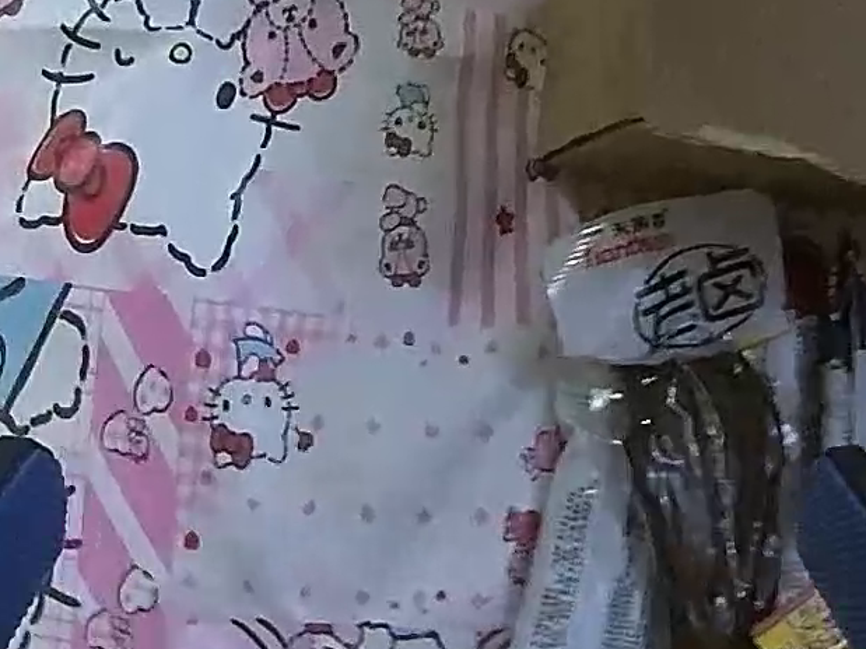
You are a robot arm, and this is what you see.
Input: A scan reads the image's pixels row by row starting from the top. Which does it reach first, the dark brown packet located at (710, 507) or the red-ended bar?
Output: the dark brown packet
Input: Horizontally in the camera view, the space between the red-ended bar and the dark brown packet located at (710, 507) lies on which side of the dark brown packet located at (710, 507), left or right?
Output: left
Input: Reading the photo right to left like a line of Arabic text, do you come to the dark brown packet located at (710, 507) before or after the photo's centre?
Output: before
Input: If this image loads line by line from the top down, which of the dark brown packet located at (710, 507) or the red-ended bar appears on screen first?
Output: the dark brown packet
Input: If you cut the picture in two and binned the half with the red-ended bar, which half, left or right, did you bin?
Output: right
